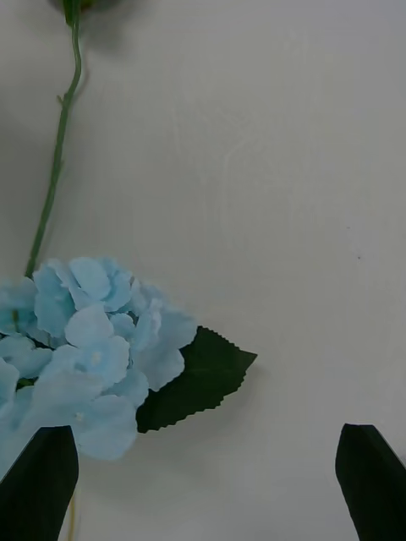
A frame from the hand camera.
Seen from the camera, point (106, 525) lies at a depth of 269mm.
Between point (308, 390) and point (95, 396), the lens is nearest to point (95, 396).
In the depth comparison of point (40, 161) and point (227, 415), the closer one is point (227, 415).
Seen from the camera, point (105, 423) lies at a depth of 171mm.
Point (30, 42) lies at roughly 285mm from the camera.
